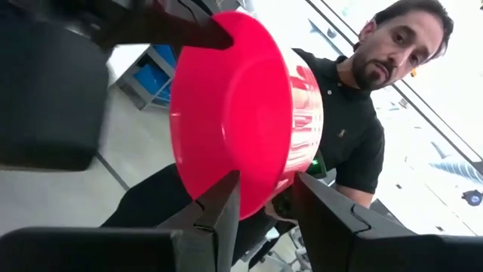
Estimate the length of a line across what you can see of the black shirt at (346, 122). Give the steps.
True size ≈ 41.3 cm
Edges: (331, 61), (364, 191)
Size in the image = √((364 − 331)² + (191 − 61)²) = 134 px
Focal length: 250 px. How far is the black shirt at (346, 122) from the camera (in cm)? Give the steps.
Depth = focal length × true size / size in the image = 250 × 41.3 / 134 = 77.1 cm
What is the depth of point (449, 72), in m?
2.614
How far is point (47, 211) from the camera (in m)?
1.406
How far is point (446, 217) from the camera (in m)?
4.169
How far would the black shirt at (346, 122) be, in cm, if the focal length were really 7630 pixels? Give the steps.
Depth = focal length × true size / size in the image = 7630 × 41.3 / 134 = 2351.6 cm
